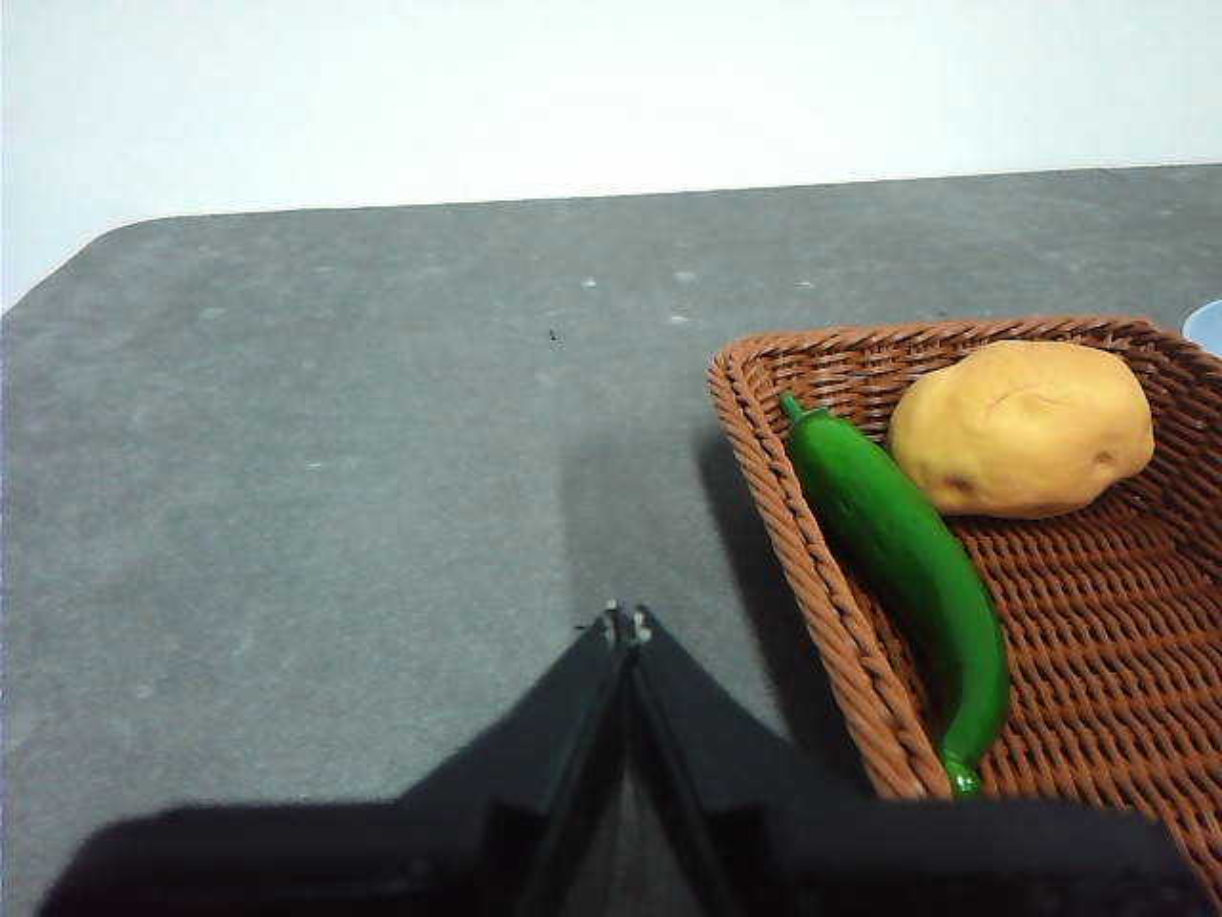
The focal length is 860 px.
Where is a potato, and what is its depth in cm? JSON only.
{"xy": [1020, 430], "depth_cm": 29.5}
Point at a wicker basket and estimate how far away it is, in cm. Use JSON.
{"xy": [1104, 591], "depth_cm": 29.8}
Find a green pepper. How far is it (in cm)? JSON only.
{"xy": [875, 514], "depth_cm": 29.2}
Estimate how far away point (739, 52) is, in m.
0.702
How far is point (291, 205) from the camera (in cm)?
71.5
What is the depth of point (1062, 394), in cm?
29.8
